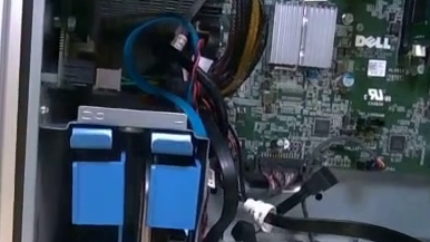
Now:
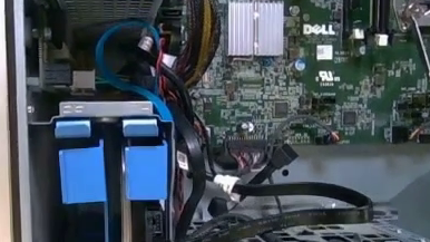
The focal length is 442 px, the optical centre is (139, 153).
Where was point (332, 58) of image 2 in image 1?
[385, 75]
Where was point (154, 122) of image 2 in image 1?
[188, 138]
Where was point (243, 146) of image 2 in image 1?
[276, 164]
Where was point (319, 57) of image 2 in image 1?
[370, 73]
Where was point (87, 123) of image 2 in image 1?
[109, 133]
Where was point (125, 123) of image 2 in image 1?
[154, 137]
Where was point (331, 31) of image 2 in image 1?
[386, 45]
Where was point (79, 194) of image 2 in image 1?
[92, 214]
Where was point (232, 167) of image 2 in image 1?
[261, 186]
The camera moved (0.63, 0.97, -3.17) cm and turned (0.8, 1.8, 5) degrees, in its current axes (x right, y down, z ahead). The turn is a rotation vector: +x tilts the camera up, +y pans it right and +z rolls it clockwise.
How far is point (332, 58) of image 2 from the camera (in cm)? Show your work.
In image 1: (385, 75)
Lens distortion: small
Corrected for the turn = (385, 75) rotated by (-0.8, -1.8, -5) degrees = (359, 62)
Shift in x = 359 − 332 = 27 px
Pixels from centre = 359 − 139 = 220 px
Depth = (focal length × move right − pixels from centre × move ahead) / shift = (442 × 0.63 − 220 × (-3.17)) / 27 = (278.46 − (-697.4)) / 27 = 975.86 / 27 = 36.1 cm
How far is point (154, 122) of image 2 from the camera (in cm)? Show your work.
In image 1: (188, 138)
Lens distortion: small
Corrected for the turn = (188, 138) rotated by (-0.8, -1.8, -5) degrees = (173, 141)
Shift in x = 173 − 154 = 19 px
Pixels from centre = 173 − 139 = 34 px
Depth = (focal length × move right − pixels from centre × move ahead) / shift = (442 × 0.63 − 34 × (-3.17)) / 19 = (278.46 − (-107.78)) / 19 = 386.24 / 19 = 20.3 cm
